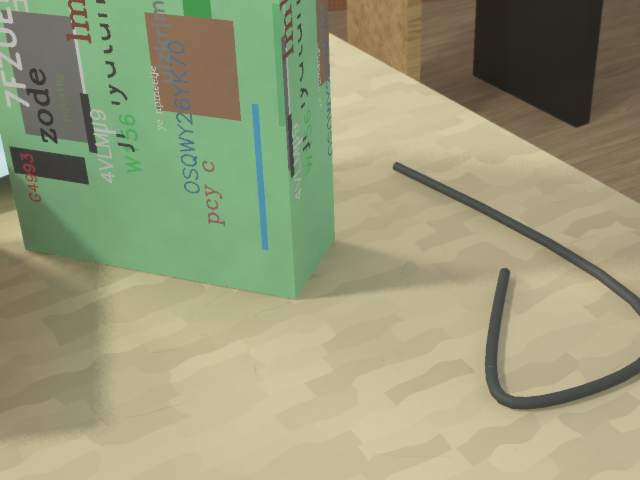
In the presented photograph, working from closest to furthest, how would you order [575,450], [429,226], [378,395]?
[575,450] → [378,395] → [429,226]

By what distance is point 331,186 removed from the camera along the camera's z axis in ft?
1.81

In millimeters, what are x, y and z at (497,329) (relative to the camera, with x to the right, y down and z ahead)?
(84, 42, 492)

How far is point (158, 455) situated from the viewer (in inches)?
17.12

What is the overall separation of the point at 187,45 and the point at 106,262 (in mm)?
143

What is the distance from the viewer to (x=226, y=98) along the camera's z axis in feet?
1.57

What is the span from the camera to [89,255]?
560 millimetres

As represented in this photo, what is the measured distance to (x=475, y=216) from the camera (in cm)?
59.0

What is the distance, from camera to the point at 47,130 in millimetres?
525

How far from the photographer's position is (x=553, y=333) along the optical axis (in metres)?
0.50

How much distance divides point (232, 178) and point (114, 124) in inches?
2.54

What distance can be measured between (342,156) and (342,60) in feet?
0.52

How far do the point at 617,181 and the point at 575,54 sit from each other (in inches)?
13.87

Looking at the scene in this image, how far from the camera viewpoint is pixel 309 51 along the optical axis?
48.9 centimetres

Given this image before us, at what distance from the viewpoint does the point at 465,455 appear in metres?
0.43

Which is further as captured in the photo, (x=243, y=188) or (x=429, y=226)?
(x=429, y=226)

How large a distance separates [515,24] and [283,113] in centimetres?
229.7

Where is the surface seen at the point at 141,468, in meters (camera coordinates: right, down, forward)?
(-0.073, 0.094, 0.429)

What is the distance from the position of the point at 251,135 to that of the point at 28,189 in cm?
14.1

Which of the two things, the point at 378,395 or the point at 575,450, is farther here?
the point at 378,395

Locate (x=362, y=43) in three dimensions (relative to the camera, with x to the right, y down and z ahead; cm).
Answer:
(10.2, -47.1, 250.4)

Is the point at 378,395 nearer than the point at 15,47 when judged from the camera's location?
Yes

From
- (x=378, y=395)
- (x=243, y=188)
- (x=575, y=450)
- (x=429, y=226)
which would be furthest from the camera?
(x=429, y=226)
